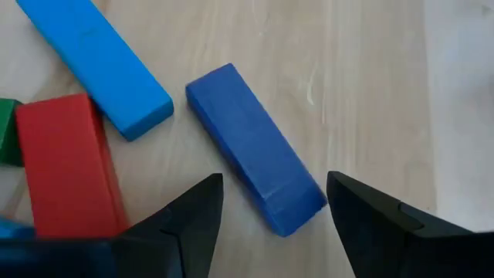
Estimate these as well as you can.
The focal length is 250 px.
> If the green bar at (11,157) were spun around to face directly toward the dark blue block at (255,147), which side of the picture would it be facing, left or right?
Right.
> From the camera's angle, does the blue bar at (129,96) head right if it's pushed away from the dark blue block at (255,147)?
No.
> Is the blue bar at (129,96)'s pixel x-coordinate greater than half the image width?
No.
